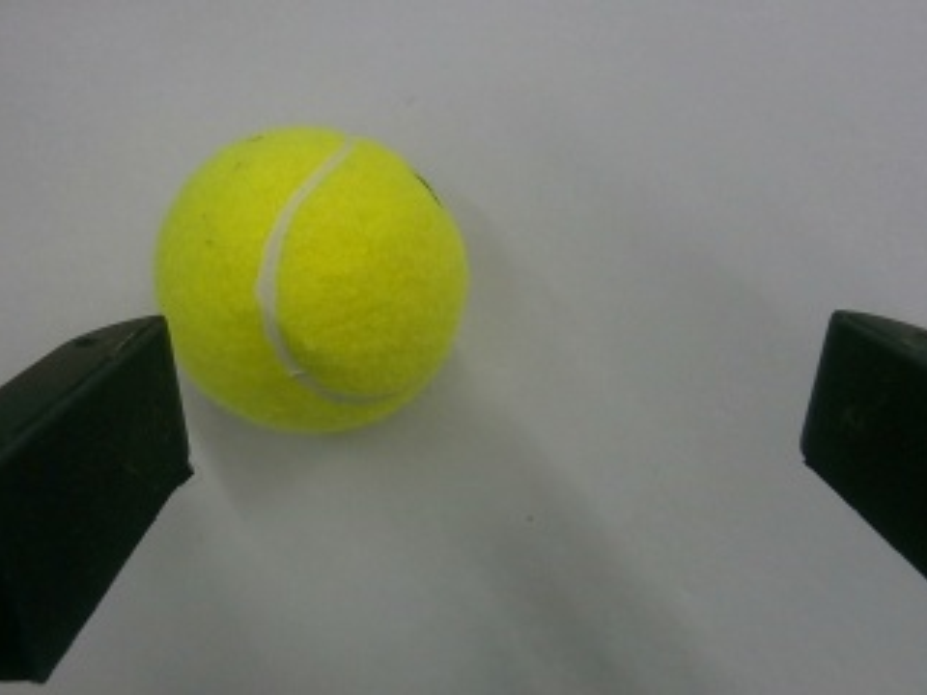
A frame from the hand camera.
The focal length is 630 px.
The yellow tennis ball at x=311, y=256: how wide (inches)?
2.4

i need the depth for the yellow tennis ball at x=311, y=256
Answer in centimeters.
11.1

